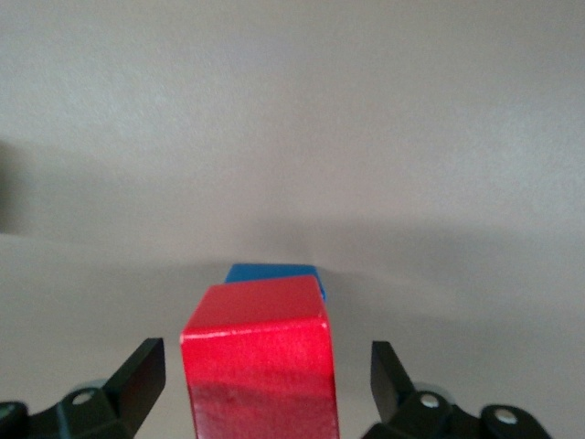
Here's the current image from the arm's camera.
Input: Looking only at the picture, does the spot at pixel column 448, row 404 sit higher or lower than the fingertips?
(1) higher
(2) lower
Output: (2)
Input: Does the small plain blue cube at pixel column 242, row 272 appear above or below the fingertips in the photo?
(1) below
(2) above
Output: (2)
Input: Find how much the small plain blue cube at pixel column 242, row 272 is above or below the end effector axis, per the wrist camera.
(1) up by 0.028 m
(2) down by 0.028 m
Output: (1)
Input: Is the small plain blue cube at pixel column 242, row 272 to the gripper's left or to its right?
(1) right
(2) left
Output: (2)
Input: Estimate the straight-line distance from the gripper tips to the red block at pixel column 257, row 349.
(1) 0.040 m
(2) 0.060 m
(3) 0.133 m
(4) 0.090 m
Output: (1)
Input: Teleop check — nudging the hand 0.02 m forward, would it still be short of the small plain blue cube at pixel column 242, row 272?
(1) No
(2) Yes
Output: (2)
